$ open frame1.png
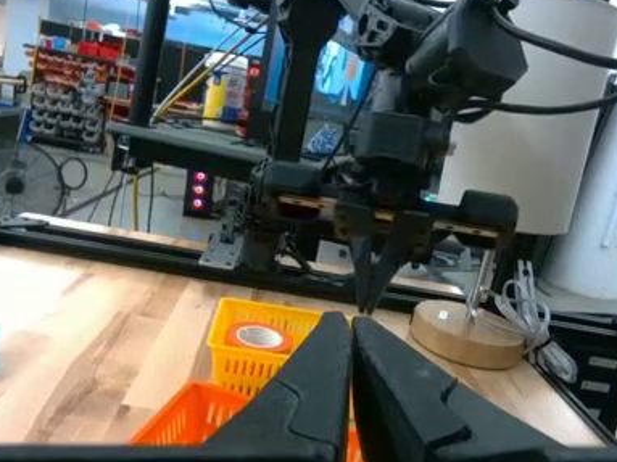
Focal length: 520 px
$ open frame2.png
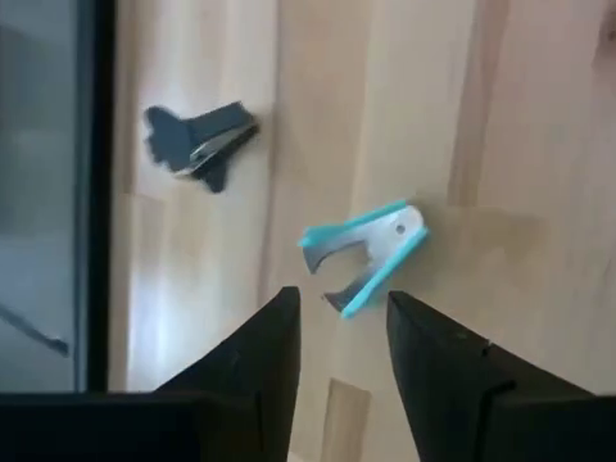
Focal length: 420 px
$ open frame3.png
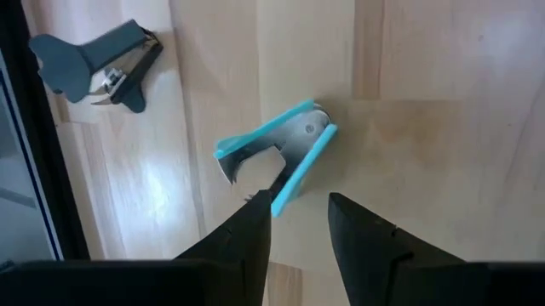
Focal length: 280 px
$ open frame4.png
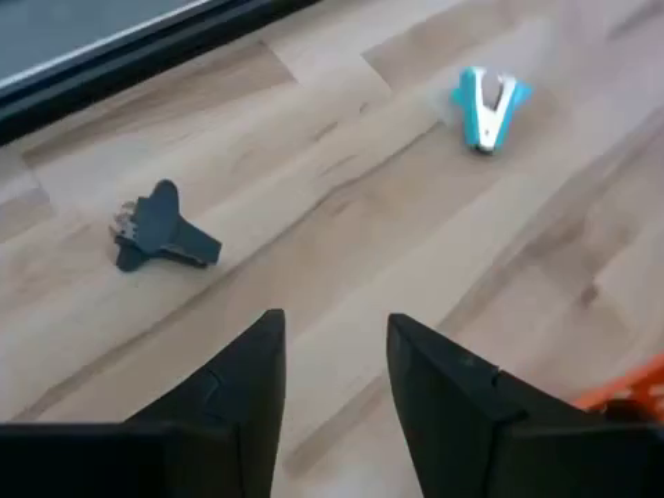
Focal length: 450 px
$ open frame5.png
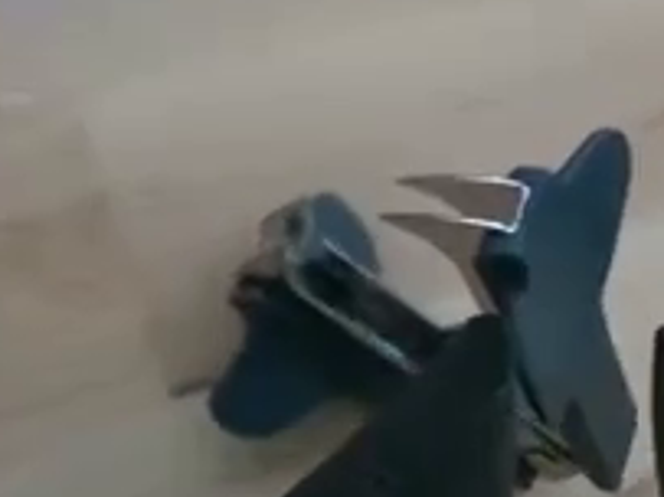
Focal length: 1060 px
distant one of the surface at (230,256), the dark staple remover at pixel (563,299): the surface at (230,256)
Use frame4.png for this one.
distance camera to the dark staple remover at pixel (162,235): 20.0 cm
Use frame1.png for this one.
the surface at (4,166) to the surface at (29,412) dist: 334.9 cm
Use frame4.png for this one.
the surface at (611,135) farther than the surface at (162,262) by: 11.7 cm
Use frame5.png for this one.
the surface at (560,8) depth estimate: 17.8 cm
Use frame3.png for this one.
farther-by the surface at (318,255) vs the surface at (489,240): 3.6 cm
